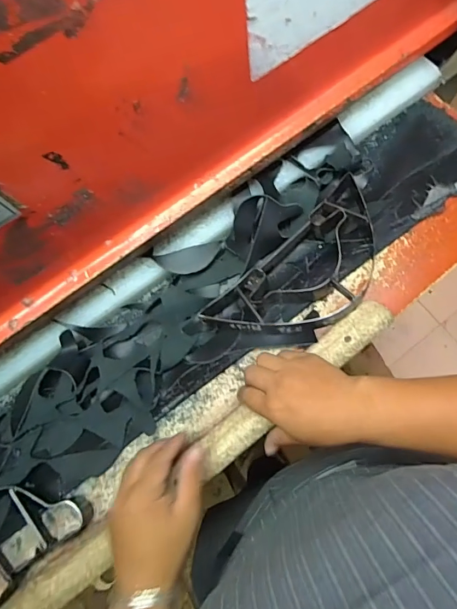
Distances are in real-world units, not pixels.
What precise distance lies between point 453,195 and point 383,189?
9.1 cm

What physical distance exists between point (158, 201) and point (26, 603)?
419 mm

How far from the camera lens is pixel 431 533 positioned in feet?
0.718

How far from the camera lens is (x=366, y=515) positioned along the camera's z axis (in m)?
0.252

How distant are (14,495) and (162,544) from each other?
7.32 inches

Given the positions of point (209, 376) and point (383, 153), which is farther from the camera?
point (383, 153)

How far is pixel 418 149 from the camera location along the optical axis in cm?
54.5

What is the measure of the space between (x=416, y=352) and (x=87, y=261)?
1.327 m

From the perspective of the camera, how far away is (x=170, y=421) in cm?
49.2

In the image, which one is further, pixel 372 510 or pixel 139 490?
pixel 139 490

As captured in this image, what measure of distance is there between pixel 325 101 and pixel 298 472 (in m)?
0.458

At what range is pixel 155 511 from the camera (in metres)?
0.371

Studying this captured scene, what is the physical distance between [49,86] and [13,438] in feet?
1.323

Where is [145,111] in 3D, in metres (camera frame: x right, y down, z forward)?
(-0.070, -0.165, 0.334)

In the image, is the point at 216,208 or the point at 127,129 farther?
the point at 216,208

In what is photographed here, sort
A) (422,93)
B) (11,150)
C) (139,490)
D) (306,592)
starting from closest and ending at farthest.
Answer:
(306,592) → (11,150) → (139,490) → (422,93)

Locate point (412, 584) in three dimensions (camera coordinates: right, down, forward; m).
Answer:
(0.089, 0.133, 0.205)

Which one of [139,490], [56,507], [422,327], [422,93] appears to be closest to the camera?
[139,490]

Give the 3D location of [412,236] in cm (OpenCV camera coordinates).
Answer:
(24.1, -9.0, 51.0)

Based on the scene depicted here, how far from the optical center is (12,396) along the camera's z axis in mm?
522

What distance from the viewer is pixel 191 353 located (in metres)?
0.503

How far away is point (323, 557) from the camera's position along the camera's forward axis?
24.6 centimetres

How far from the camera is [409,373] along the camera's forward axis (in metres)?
1.463
